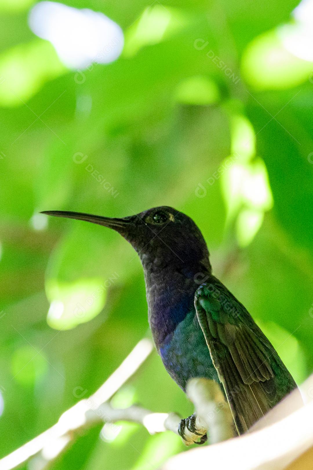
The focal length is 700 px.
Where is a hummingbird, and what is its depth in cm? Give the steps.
Location: (198, 316)
Edge pixels: (133, 215), (264, 414)
Size in the image = sqrt((264 - 133)**2 + (414 - 215)**2) = 238 px
Actual size ~ 5.8 cm
Depth = focal length * actual size / size in the image = 700 * 5.8 / 238 = 17.1 cm
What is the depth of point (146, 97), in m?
0.182
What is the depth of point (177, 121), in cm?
19.0
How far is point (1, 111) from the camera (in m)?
0.206
